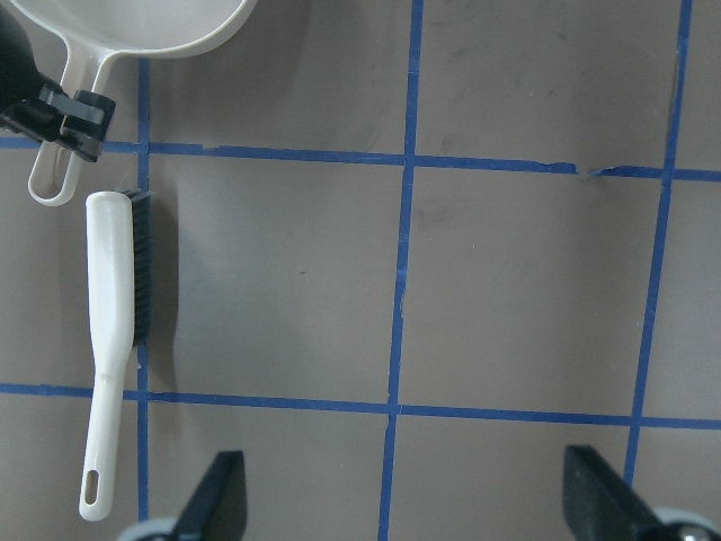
How far are you from the white brush handle at [110, 281]? Measure from the fingertips. (in cm) Return JSON.
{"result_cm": 36.4}
